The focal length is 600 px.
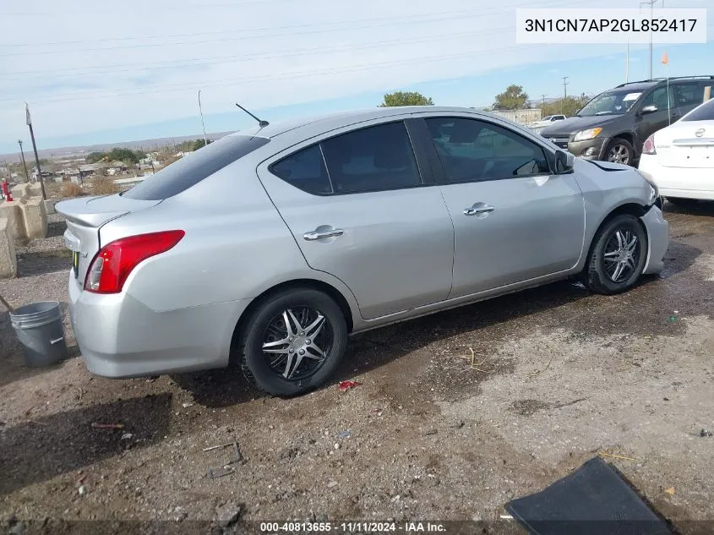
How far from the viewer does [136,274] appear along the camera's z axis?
3.20 metres

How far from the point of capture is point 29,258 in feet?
29.6

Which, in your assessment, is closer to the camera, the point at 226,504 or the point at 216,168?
the point at 226,504

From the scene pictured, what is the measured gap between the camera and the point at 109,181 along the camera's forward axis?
82.0 ft

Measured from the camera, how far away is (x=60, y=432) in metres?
3.59

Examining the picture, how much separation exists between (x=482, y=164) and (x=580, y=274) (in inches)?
57.6

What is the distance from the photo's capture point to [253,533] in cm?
262

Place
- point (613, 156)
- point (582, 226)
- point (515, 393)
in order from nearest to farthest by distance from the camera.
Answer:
point (515, 393) < point (582, 226) < point (613, 156)

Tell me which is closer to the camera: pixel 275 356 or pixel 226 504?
pixel 226 504

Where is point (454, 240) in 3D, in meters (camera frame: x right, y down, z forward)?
(0.67, -0.19, 4.15)

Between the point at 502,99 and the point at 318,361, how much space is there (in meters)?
71.7

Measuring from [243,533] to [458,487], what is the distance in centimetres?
100

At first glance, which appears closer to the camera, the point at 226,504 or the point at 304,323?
the point at 226,504

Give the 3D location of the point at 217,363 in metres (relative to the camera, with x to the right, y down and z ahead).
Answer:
(-0.82, 0.57, 3.52)

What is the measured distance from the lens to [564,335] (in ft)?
14.6

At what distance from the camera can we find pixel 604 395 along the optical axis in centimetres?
354

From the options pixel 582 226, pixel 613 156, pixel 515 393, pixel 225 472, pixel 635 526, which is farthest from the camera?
pixel 613 156

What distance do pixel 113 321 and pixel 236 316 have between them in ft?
2.15

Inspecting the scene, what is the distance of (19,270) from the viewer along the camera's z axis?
8.10m

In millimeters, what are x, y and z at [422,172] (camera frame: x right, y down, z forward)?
(450, -655, 4145)

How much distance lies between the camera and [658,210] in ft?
17.6

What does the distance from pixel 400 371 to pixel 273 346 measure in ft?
3.15

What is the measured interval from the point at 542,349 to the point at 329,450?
6.07 ft
